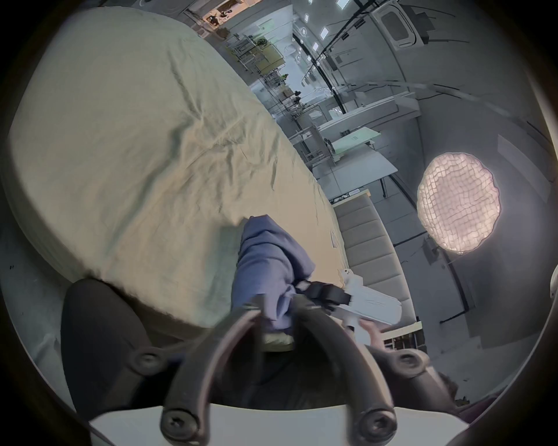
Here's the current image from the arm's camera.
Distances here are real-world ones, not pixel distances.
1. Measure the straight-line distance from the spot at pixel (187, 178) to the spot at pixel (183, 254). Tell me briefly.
Just about 11.2 centimetres.
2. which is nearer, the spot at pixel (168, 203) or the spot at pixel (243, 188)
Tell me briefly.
the spot at pixel (168, 203)
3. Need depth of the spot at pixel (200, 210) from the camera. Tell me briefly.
The depth is 21.8 centimetres.
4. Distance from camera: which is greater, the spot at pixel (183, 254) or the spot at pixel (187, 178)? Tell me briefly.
The spot at pixel (187, 178) lies farther out.
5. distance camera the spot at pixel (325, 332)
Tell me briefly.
It's 6.4 centimetres away.
